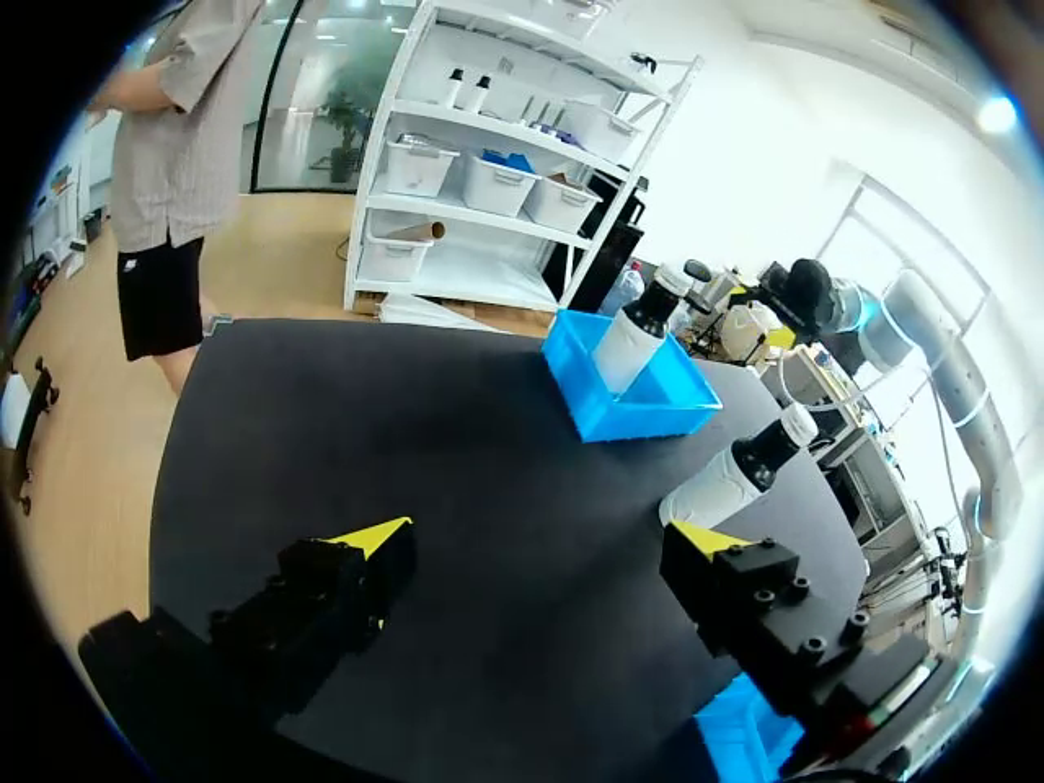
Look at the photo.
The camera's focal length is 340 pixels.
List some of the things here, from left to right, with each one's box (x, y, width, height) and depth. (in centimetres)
- white metal shelf: [356, 241, 202, 72]; 163.8 cm
- white plastic bin: [359, 227, 75, 55]; 131.4 cm
- white metal shelf: [365, 175, 226, 75]; 120.7 cm
- brown cardboard tube: [385, 222, 60, 19]; 132.3 cm
- white plastic bin: [387, 142, 73, 55]; 107.3 cm
- white metal shelf: [392, 100, 236, 79]; 103.9 cm
- white plastic bin: [463, 155, 77, 62]; 119.8 cm
- white plastic bin: [525, 178, 77, 55]; 137.2 cm
- blue plastic bin: [542, 310, 181, 132]; 52.5 cm
- white plastic bin: [560, 100, 81, 63]; 114.6 cm
- black and white bottle: [592, 266, 100, 129]; 36.1 cm
- black and white bottle: [659, 403, 158, 126]; 27.9 cm

